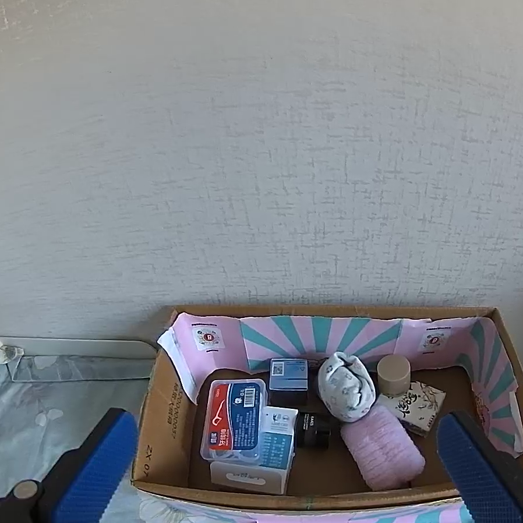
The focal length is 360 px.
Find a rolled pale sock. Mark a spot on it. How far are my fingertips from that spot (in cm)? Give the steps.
Where the fingertips would meet: at (285, 404), depth ≈ 12.9 cm
Rolled pale sock: at (346, 385), depth ≈ 28.6 cm
Forward = object depth - fingertip depth = 28.6 - 12.9 = 15.7 cm
Right of the fingertips ≈ 5.1 cm
Down from the fingertips ≈ 2.9 cm
Straight-line distance = √(forward² + right² + down²) = √(15.7² + 5.1² + 2.9²) = 16.8 cm
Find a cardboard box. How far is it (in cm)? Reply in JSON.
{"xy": [162, 416], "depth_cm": 26.8}
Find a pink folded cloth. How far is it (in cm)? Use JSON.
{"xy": [382, 453], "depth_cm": 25.8}
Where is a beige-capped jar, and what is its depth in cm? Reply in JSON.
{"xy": [393, 373], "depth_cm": 30.4}
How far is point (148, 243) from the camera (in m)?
0.277
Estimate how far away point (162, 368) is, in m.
0.279
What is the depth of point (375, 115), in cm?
19.9
